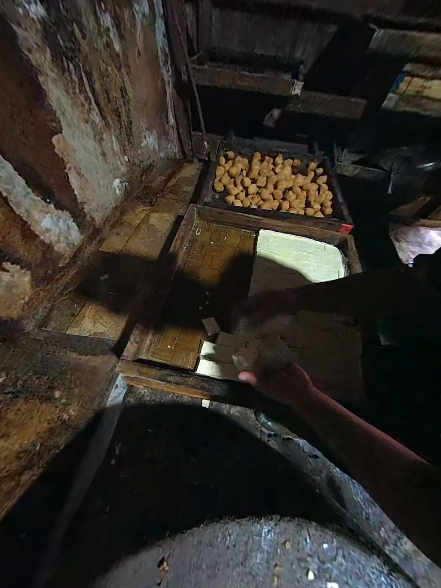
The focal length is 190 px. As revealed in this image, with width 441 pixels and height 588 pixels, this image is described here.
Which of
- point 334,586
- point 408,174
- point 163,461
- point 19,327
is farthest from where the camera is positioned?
point 408,174

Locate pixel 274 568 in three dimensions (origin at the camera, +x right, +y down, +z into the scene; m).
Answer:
(0.093, 0.470, 0.328)

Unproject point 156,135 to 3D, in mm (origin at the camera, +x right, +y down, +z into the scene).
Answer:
(-331, -822, 993)

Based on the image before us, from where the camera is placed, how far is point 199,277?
0.618 m

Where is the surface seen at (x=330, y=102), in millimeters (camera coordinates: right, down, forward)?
(553, -963, 961)

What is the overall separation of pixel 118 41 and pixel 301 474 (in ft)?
6.177

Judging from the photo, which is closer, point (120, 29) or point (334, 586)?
point (334, 586)

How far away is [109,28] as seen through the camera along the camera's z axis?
0.605m

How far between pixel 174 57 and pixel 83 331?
1.343 meters

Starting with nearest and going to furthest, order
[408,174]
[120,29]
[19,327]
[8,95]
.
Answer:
1. [8,95]
2. [19,327]
3. [120,29]
4. [408,174]

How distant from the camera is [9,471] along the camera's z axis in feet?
1.860

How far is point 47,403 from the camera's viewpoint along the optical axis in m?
0.665

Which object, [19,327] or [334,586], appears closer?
[334,586]

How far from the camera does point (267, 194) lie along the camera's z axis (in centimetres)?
78.7

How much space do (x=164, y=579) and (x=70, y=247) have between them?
800mm

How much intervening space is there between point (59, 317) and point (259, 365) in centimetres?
59.0

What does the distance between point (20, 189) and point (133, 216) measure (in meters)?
0.369

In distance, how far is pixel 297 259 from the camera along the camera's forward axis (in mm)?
644

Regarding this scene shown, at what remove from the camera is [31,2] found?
1.360 ft

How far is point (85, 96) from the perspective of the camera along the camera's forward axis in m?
0.577

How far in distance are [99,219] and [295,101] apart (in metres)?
1.092

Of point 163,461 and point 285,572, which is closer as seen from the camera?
point 285,572

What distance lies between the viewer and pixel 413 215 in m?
1.438
